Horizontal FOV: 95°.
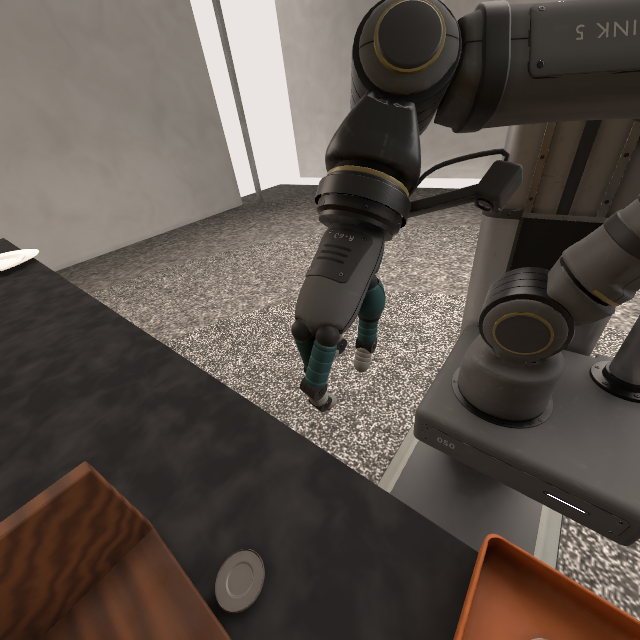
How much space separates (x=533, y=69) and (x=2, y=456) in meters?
0.695

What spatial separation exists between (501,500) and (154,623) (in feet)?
2.703

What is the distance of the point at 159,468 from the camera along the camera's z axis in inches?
14.30

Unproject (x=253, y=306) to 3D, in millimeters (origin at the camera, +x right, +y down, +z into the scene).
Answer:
(-499, -101, 2209)

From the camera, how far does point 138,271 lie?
308.9 centimetres

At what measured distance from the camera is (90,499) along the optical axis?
0.244 m

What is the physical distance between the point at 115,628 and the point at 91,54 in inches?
189.81

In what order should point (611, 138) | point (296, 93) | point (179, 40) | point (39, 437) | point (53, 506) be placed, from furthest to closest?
point (296, 93) → point (179, 40) → point (39, 437) → point (611, 138) → point (53, 506)

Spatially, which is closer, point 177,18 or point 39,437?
point 39,437

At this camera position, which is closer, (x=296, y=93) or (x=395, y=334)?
(x=395, y=334)

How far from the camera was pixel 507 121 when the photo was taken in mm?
199

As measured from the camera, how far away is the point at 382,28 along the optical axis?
165mm

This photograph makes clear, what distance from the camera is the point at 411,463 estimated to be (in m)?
0.865

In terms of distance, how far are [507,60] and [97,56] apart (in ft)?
15.675

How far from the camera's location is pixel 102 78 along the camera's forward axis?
3272 millimetres

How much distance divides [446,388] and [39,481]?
1.962ft

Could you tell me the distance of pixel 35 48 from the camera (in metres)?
2.842

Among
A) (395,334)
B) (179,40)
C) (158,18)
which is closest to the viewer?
(395,334)

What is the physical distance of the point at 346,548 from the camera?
27.4cm

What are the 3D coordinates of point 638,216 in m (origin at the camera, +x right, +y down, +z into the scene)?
(0.304, -0.099, 0.281)

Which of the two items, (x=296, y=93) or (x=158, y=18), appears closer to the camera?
(x=158, y=18)

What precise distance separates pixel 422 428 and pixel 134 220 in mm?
4548

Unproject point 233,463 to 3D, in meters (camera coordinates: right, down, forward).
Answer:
(-0.105, 0.174, 0.357)
